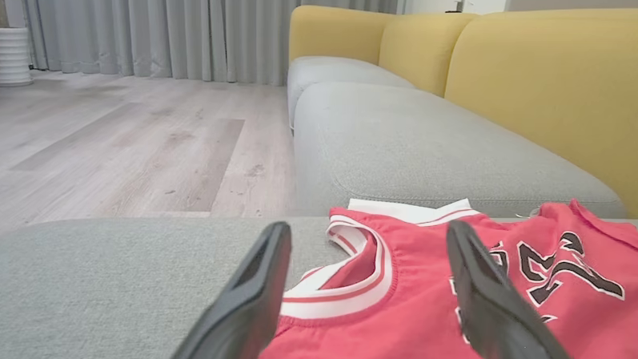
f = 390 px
depth to the grey sofa near 416,147 (cm) = 72
additional distance the spot at 329,51 beyond the spot at 172,138 (cm) = 84
camera-to-spot at 154,48 distance (cm) = 345
closer: the pale wooden floor near 56,155 or the spot at 389,46 = pale wooden floor near 56,155
depth reading for the spot at 384,272 (cm) = 28
Euclidean the grey sofa near 416,147–the spot at 389,46 (cm) = 194
the spot at 329,51 to the pale wooden floor near 56,155 straight line (cm) = 176
farther target (the spot at 220,66, the spot at 465,84) = spot at 220,66
